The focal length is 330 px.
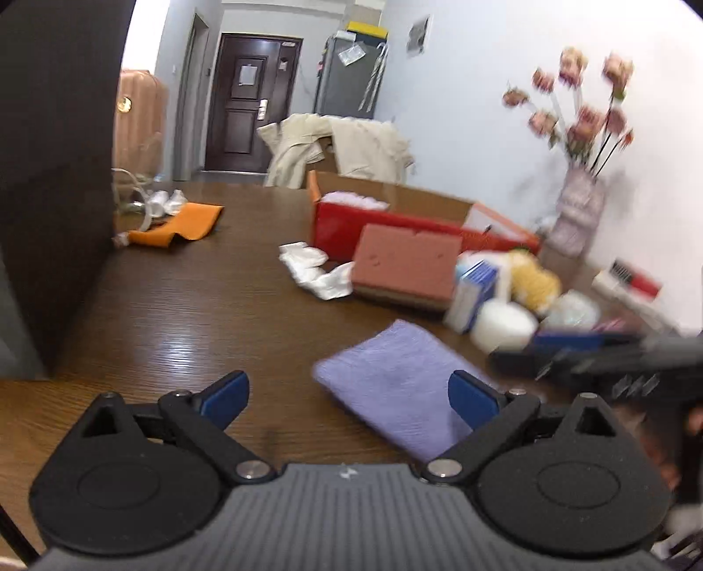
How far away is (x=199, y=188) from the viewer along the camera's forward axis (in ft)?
1.92

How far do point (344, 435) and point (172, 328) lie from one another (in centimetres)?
15.0

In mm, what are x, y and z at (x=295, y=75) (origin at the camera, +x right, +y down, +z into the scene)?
(-759, -2965, 3714)

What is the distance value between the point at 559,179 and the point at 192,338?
1074 millimetres

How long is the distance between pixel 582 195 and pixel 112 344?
0.94 m

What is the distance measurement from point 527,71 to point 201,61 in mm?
3656

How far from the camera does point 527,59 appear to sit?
2.916 feet

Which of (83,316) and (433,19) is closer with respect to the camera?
(83,316)

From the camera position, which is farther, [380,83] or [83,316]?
[380,83]

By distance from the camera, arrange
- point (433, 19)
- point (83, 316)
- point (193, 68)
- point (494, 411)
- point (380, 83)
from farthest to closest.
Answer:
point (193, 68) > point (380, 83) > point (433, 19) > point (83, 316) > point (494, 411)

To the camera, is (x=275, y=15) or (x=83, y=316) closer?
(x=83, y=316)

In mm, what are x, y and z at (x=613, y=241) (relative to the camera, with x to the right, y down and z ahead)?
(697, -138, 657)

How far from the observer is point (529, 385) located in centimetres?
23.6

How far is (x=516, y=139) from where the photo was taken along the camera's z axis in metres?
1.03

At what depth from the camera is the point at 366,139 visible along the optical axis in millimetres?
1128

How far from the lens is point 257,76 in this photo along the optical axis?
3.62 meters

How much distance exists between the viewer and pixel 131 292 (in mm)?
248

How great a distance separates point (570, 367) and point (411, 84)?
234.0cm

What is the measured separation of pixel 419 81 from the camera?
1.82 meters

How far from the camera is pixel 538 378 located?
9.18 inches

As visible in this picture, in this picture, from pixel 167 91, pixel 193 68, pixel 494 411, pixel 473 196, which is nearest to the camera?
pixel 494 411

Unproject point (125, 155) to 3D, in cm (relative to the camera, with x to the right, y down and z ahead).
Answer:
(-35.8, -22.0, 39.7)

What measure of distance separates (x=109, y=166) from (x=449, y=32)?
6.529 feet
